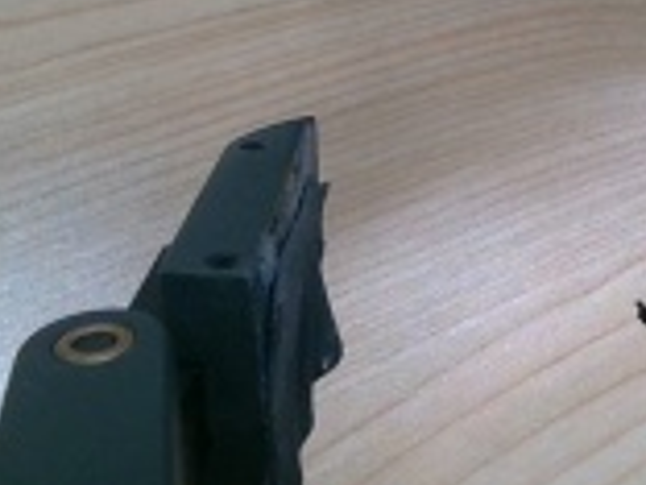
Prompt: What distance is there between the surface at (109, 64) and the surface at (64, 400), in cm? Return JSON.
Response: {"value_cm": 11.3}

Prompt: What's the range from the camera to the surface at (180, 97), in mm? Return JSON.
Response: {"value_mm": 170}

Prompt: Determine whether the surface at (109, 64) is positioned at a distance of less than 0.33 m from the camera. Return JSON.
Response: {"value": true}

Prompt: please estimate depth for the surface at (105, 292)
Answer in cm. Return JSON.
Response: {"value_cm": 15.6}

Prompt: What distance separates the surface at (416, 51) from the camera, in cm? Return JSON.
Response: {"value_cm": 18.4}

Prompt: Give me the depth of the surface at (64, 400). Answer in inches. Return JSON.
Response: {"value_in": 2.7}

